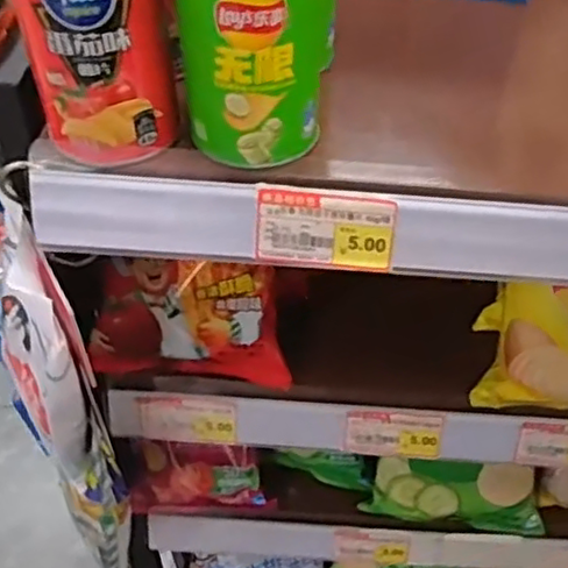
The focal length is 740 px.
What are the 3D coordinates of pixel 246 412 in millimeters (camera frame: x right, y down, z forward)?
(-26, 92, 527)

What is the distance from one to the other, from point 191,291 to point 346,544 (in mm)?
312

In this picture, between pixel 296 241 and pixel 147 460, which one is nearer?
pixel 296 241

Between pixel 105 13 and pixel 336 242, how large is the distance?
0.15 meters

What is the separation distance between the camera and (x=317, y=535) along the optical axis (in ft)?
2.20

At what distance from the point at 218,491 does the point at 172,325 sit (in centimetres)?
21.0

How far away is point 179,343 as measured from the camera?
0.51 m

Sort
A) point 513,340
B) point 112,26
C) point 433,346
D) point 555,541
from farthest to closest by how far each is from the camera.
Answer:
point 555,541 → point 433,346 → point 513,340 → point 112,26

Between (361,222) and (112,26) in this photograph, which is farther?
(361,222)

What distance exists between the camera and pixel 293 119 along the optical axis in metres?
0.37

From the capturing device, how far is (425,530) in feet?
2.14

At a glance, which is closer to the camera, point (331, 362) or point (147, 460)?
point (331, 362)

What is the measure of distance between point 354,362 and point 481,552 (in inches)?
8.97

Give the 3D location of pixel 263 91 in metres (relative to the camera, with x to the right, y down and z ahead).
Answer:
(-0.009, -0.088, 0.346)

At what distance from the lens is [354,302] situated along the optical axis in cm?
58.1

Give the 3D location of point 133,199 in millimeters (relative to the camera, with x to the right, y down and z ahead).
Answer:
(-74, -42, 379)

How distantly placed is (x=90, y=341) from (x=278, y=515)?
255 mm

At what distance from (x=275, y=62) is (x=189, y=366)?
0.806 feet

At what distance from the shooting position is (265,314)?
1.671ft

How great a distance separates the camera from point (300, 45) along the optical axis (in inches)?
13.47

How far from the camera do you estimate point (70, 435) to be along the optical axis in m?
0.46

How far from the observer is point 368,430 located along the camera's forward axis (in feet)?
1.71

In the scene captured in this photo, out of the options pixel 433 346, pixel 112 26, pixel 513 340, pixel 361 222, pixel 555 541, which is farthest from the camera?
pixel 555 541
